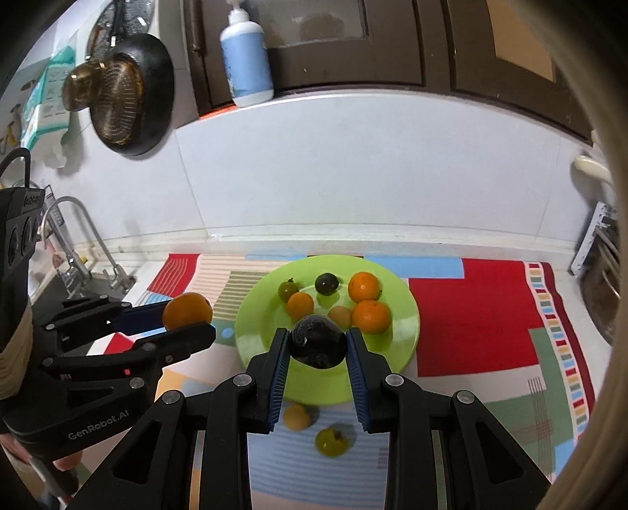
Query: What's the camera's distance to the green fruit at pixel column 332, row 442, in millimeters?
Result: 163 mm
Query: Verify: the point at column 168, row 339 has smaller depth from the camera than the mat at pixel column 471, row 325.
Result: yep
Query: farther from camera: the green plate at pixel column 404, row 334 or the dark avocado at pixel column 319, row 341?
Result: the green plate
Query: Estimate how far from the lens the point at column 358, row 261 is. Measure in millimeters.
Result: 341 mm
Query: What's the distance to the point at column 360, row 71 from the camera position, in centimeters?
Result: 25 cm
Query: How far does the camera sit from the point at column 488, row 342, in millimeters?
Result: 230 mm
